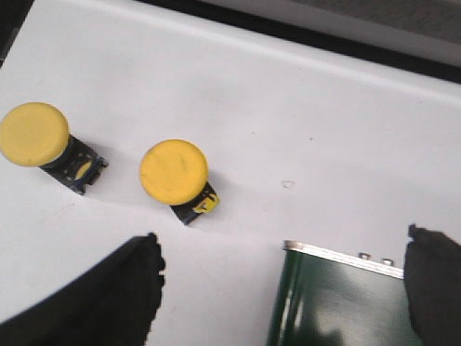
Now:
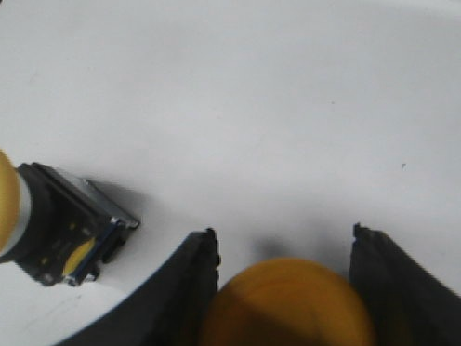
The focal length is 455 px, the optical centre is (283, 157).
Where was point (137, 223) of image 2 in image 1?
[106, 163]
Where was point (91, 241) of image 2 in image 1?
[90, 162]
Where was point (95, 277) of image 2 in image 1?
[83, 193]
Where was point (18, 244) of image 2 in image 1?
[61, 155]
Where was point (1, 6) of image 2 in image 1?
[17, 37]
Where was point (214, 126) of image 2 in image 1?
[151, 112]
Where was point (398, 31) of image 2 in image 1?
[253, 64]
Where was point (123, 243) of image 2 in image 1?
[99, 174]
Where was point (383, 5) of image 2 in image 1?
[246, 50]
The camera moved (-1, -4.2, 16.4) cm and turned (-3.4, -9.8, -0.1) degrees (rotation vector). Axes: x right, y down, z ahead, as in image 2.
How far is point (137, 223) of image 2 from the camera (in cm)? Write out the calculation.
Match in image 1: (106, 163)
Lens distortion: small
Corrected for the turn = (106, 163) rotated by (3.4, 9.8, 0.1) degrees = (191, 136)
Shift in y = 136 - 223 = -87 px
Pixels from centre = 136 - 157 = -21 px
Depth = (focal length · move down - pixels from centre · move ahead) / shift = (455 · (-4.2) - (-21) · 16.4) / (-87) = (-1911 - (-344.4)) / (-87) = -1566.6 / (-87) = 18.0 cm
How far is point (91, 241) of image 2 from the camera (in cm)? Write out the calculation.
Match in image 1: (90, 162)
Lens distortion: small
Corrected for the turn = (90, 162) rotated by (3.4, 9.8, 0.1) degrees = (176, 135)
Shift in y = 135 - 241 = -106 px
Pixels from centre = 135 - 157 = -22 px
Depth = (focal length · move down - pixels from centre · move ahead) / shift = (455 · (-4.2) - (-22) · 16.4) / (-106) = (-1911 - (-360.8)) / (-106) = -1550.2 / (-106) = 14.6 cm
